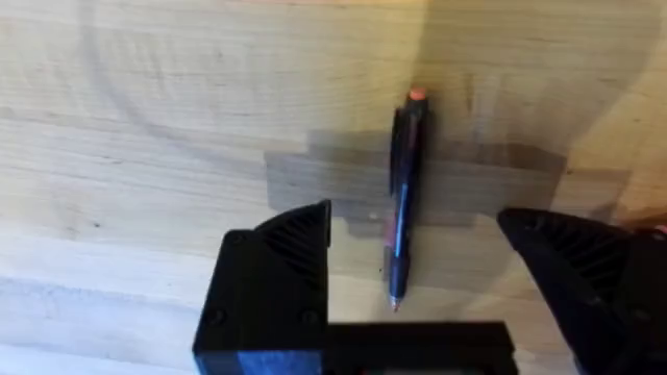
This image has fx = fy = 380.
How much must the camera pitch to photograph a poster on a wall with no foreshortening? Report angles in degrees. ~58 deg.
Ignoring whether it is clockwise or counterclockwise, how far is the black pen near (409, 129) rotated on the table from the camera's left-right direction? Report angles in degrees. ~89 deg.
